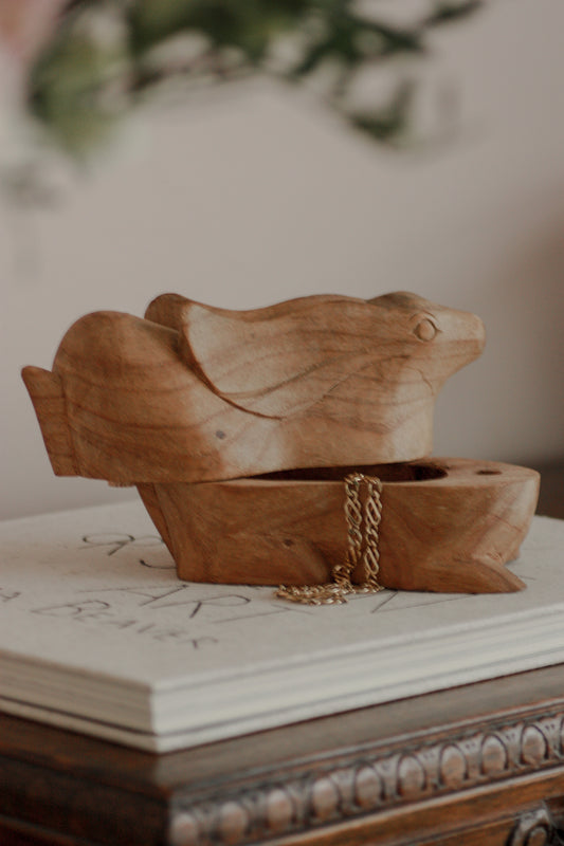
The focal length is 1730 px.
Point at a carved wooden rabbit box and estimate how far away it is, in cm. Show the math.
Location: (290, 441)
Edges: (28, 369), (531, 513)
Apparent span = sqrt((531 - 28)^2 + (513 - 369)^2) = 523 px
Actual span ≈ 17.4 cm
Depth = focal length * actual span / apparent span = 1730 * 17.4 / 523 = 57.6 cm
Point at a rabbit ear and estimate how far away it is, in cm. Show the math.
Location: (272, 349)
Edges: (147, 315), (371, 353)
Apparent span = sqrt((371 - 147)^2 + (353 - 315)^2) = 227 px
Actual span ≈ 7.6 cm
Depth = focal length * actual span / apparent span = 1730 * 7.6 / 227 = 57.9 cm
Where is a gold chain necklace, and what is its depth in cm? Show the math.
Location: (352, 548)
Edges: (324, 604), (380, 481)
Apparent span = sqrt((380 - 324)^2 + (604 - 481)^2) = 135 px
Actual span ≈ 4.4 cm
Depth = focal length * actual span / apparent span = 1730 * 4.4 / 135 = 56.4 cm
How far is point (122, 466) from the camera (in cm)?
57.0
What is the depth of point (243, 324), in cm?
57.7
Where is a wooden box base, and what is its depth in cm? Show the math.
Location: (312, 525)
Edges: (160, 528), (528, 521)
Apparent span = sqrt((528 - 160)^2 + (528 - 521)^2) = 368 px
Actual span ≈ 12.1 cm
Depth = focal length * actual span / apparent span = 1730 * 12.1 / 368 = 56.9 cm
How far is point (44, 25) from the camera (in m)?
0.754
